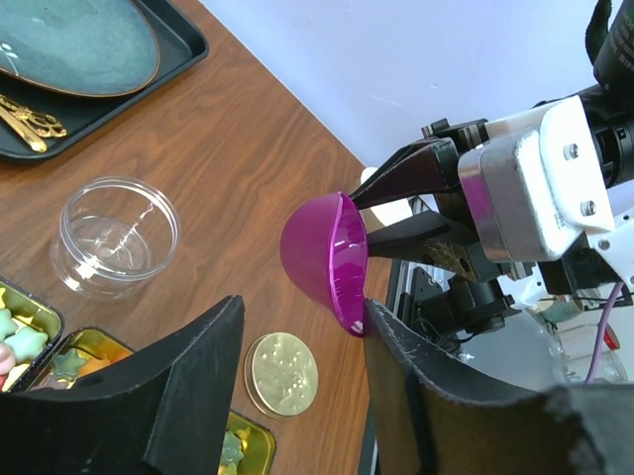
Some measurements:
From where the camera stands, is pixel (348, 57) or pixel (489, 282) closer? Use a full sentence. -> Of pixel (348, 57) and pixel (489, 282), the camera is closer to pixel (489, 282).
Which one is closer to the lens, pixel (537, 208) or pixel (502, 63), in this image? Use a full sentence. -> The nearer to the camera, of pixel (537, 208) and pixel (502, 63), is pixel (537, 208).
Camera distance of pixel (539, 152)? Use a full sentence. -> Pixel (539, 152) sits 11.7 cm from the camera.
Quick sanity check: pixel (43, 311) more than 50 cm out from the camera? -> No
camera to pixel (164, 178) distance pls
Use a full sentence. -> In camera coordinates, pixel (164, 178) has a depth of 40.7 cm.
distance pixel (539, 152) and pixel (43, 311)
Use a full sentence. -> The estimated distance from pixel (43, 311) to pixel (539, 152) is 28.7 cm.
